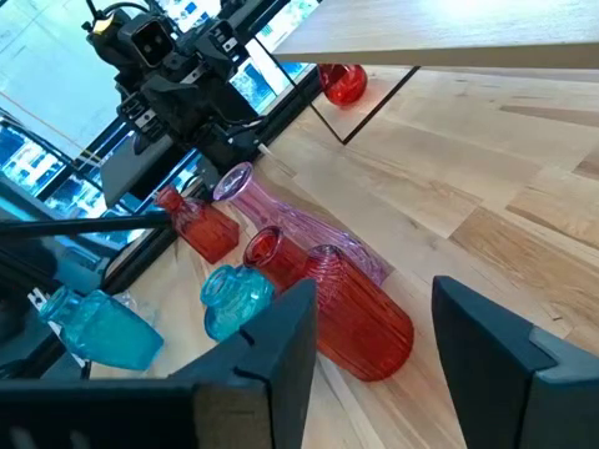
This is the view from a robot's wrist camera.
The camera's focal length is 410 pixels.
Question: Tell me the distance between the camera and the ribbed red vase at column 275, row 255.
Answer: 23.9 cm

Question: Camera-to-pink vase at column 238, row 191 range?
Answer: 26.6 cm

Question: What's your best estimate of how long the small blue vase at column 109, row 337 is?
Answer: 13.4 cm

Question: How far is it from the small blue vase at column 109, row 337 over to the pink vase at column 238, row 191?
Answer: 31.1 cm

